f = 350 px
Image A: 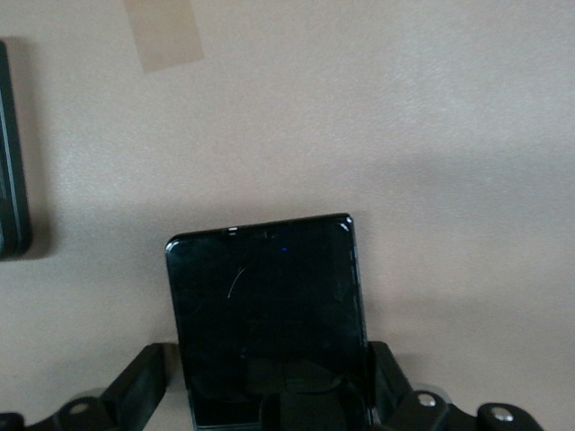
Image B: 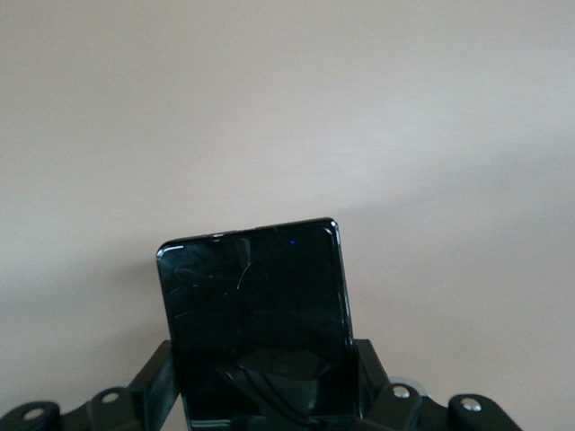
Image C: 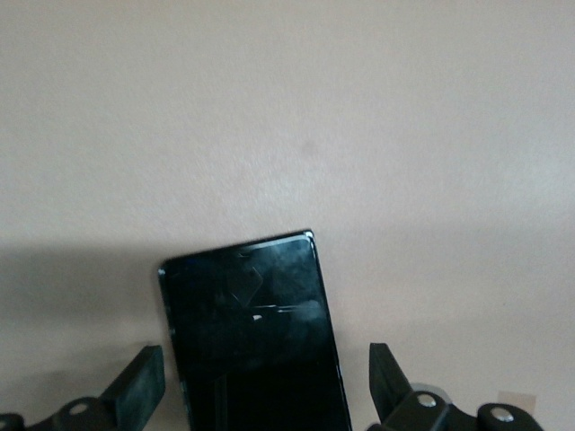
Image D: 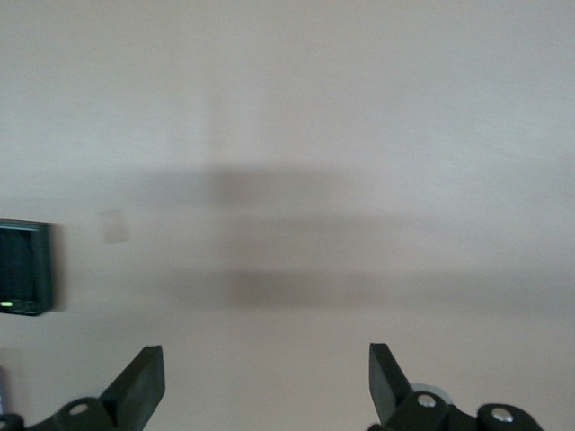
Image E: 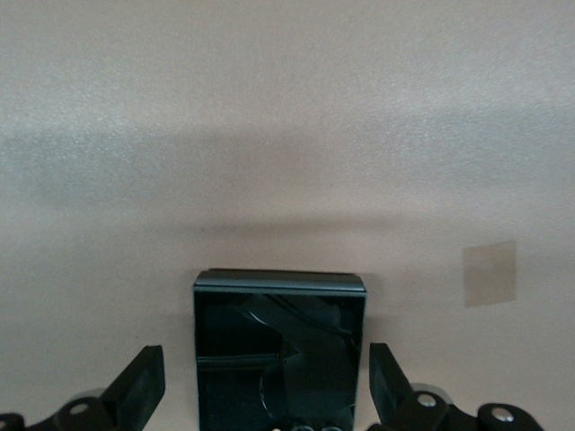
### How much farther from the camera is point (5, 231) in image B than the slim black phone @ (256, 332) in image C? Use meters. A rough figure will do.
0.06 m

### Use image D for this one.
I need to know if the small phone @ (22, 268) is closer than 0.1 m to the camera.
nope

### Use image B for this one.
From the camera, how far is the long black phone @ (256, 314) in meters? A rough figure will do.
roughly 0.13 m

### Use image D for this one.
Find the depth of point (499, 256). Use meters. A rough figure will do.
roughly 0.27 m

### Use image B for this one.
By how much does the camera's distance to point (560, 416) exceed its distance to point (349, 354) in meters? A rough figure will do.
roughly 0.15 m

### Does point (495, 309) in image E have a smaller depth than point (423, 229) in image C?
yep

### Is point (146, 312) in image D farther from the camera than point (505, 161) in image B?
yep

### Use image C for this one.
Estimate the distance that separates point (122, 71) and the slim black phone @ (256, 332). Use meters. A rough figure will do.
roughly 0.13 m

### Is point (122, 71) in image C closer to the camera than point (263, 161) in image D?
yep

